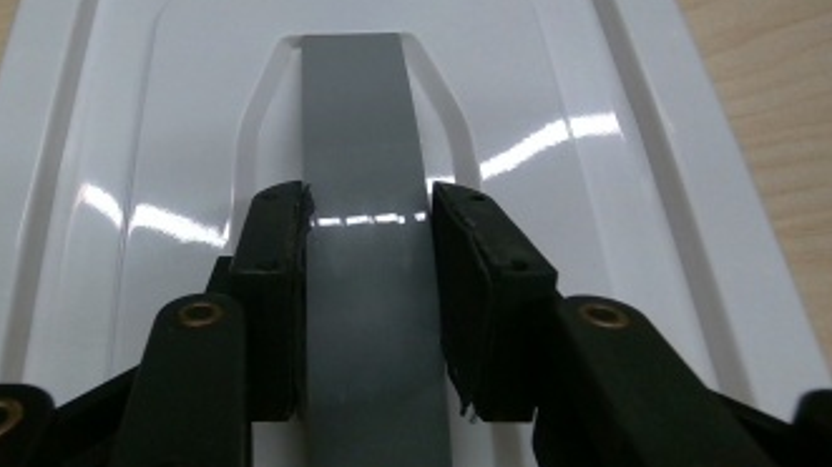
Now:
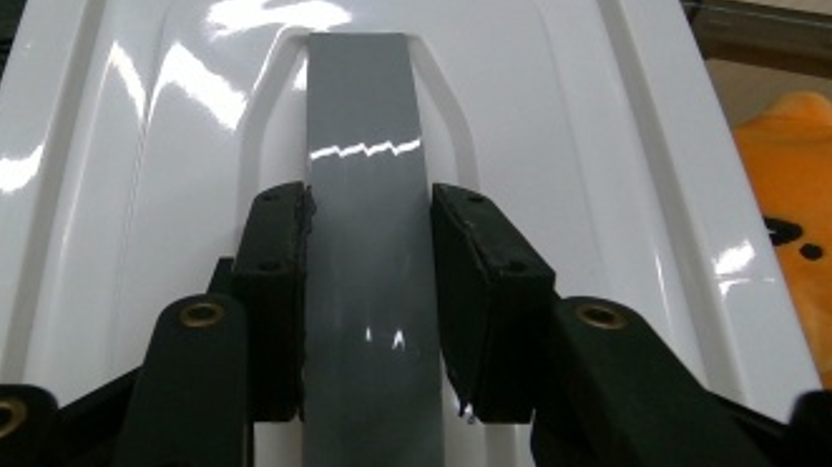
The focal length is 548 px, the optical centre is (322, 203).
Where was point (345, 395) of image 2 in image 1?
moved
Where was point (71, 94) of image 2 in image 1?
moved
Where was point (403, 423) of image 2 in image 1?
moved
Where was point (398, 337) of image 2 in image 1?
moved
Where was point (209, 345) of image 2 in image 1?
on the gripper
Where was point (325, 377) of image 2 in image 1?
moved
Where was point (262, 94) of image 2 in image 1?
moved
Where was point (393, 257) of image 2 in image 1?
moved
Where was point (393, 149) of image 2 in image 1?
moved
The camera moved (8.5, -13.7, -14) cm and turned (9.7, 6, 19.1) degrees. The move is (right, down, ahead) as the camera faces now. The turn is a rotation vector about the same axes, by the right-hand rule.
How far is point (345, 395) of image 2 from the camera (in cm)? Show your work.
In image 1: it moved, so can't triangulate
Estimated depth ≈ 8.7 cm
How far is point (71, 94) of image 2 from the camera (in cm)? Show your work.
In image 1: it moved, so can't triangulate
Estimated depth ≈ 12.1 cm
